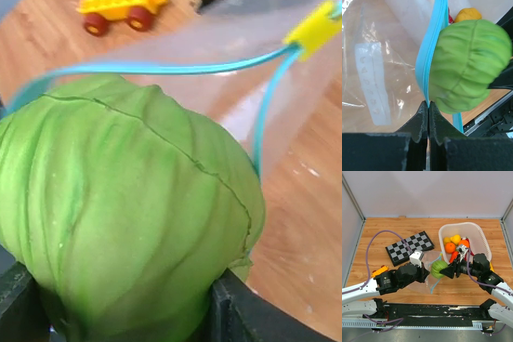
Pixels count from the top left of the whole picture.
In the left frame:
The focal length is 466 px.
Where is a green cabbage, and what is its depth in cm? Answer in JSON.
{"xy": [125, 198], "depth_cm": 10.6}
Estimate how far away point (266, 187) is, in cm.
35.9
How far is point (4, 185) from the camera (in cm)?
11.2
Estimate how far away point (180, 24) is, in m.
0.475
